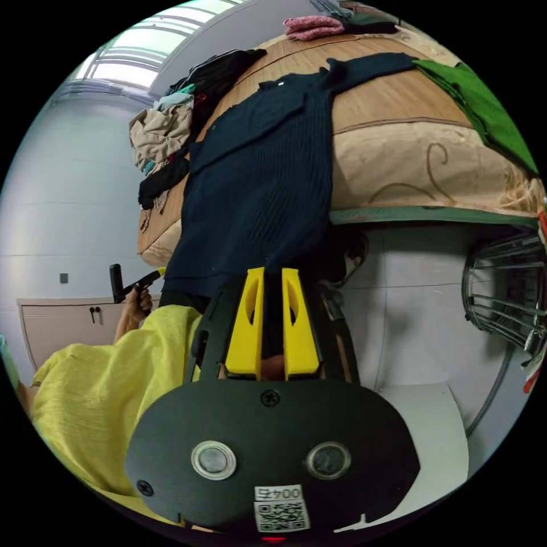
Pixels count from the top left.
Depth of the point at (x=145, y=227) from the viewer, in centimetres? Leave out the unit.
106.8

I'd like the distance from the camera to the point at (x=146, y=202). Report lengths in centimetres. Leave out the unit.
100.5

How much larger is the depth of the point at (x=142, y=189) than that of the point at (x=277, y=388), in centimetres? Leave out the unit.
86.9

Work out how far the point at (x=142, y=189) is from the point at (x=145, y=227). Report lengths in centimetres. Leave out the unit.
32.7

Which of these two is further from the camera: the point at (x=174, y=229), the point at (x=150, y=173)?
point at (x=150, y=173)

